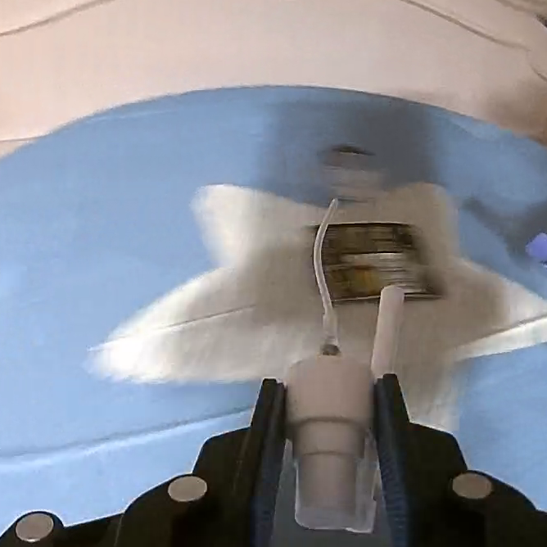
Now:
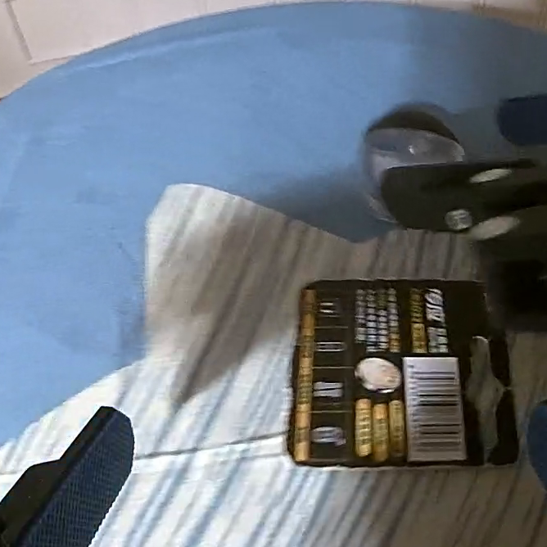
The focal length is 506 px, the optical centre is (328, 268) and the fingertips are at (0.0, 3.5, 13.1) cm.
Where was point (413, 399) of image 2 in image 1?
[379, 270]
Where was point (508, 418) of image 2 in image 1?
[434, 279]
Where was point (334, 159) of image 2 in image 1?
[301, 170]
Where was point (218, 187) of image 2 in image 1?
[236, 186]
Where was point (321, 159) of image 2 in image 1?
[293, 170]
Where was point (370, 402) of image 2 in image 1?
[354, 271]
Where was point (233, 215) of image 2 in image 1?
[252, 198]
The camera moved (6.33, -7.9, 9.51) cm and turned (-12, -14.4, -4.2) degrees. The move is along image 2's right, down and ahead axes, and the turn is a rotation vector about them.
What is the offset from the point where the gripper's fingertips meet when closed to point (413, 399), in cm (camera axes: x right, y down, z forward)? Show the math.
Match in image 1: (379, 270)
Lens distortion: small
Without the rotation = (379, 270) rotated by (12, 14.4, 4.2) degrees = (521, 168)
Shift in y = 168 - 399 = -231 px
Pixels from centre = 168 - 268 = -100 px
Depth = (focal length × move down - pixels from centre × move ahead) / shift = (506 × (-7.9) - (-100) × 9.51) / (-231) = (-3997.4 - (-951)) / (-231) = -3046.4 / (-231) = 13.2 cm
Right of the camera = (x - centre x) × depth / focal length = (413 - 328) × 13.2 / 506 = 2.2 cm
Down from the camera = (y - centre y) × depth / focal length = (399 - 268) × 13.2 / 506 = 3.4 cm
From the fingertips = (right, down, depth) - fingertips = (2.2, 3.4, 13.2) - (0.0, 3.5, 13.1) = (2.2, -0.1, 0.1) cm
Between the fingers? maybe
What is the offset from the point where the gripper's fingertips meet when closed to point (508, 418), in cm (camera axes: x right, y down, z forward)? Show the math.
Match in image 1: (434, 279)
Lens distortion: large, but it mostly cancels out here
Without the rotation = (434, 279) rotated by (12, 14.4, 4.2) degrees = (584, 181)
Shift in y = 181 - 418 = -237 px
Pixels from centre = 181 - 268 = -87 px
Depth = (focal length × move down - pixels from centre × move ahead) / shift = (506 × (-7.9) - (-87) × 9.51) / (-237) = (-3997.4 - (-827.37)) / (-237) = -3170.03 / (-237) = 13.4 cm
Right of the camera ≈ 5.2 cm
Down from the camera ≈ 4.3 cm
From the fingertips = (right, down, depth) - fingertips = (5.2, 4.3, 13.4) - (0.0, 3.5, 13.1) = (5.2, 0.8, 0.3) cm
Between the fingers? no
